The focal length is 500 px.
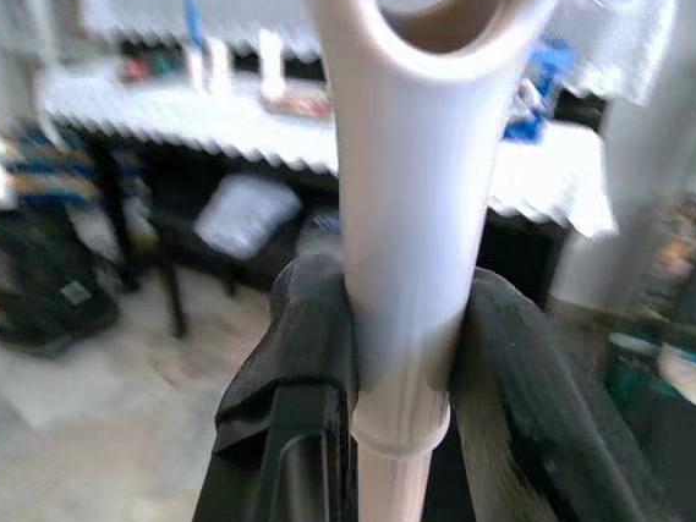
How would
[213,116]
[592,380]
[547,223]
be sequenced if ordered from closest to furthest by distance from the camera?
[592,380] < [547,223] < [213,116]

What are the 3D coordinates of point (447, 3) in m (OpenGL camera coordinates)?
(0.013, 0.034, -0.065)

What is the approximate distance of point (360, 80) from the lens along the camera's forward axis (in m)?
0.060

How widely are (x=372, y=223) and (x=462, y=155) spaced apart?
1.6cm

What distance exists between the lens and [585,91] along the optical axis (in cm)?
101.7

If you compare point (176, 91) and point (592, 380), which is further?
point (176, 91)

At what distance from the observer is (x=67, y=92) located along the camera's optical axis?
129.1 cm

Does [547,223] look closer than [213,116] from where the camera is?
Yes

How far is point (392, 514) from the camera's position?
0.416 feet

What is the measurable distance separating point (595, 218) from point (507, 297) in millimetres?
889

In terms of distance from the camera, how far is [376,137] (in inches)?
2.48

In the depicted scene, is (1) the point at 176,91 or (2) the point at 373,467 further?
(1) the point at 176,91

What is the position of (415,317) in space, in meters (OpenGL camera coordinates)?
(0.011, -0.009, -0.079)

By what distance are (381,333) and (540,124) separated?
3.138ft

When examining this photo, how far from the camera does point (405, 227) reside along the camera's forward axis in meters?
0.069

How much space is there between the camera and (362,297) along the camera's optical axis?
81mm

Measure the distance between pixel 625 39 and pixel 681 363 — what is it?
2.490 ft

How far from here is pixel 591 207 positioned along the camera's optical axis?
859 mm

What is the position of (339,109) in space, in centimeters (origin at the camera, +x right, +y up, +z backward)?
(-0.1, 2.0, -6.5)

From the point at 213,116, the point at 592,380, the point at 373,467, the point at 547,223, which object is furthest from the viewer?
the point at 213,116

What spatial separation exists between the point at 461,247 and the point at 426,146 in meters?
0.018

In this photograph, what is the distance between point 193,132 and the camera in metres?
1.163

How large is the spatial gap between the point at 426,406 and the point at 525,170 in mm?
872
